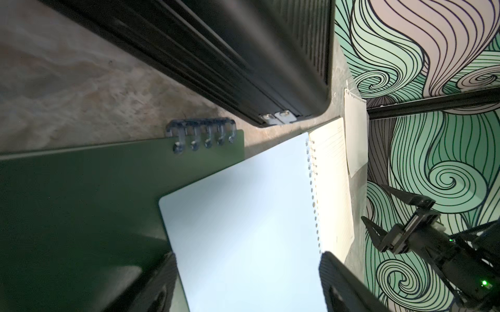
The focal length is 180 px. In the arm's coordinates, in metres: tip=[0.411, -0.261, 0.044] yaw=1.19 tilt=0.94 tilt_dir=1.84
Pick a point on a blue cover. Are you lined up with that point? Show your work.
Blue cover: pixel (243, 215)
Spot straight below the gripper: (215, 242)
Offset right in the image ≈ 0.027 m
Offset up in the image ≈ 0.011 m
Image right, in the arm's axes = (cos(yaw), sin(yaw)) = (cos(1.19), sin(1.19)) = (0.372, 0.928)
Image up, in the arm's axes = (-sin(yaw), cos(yaw)) = (-0.928, 0.372)
Move = offset right × image right + offset up × image up = 0.027 × (0.372, 0.928) + 0.011 × (-0.928, 0.372) = (0.000, 0.029) m
New position = tip + move = (0.411, -0.261) + (0.000, 0.029) = (0.411, -0.232) m
Length of the move = √(0.000² + 0.029²) = 0.029 m
Lined up (within 0.02 m)? 0.029 ≥ 0.02, so no
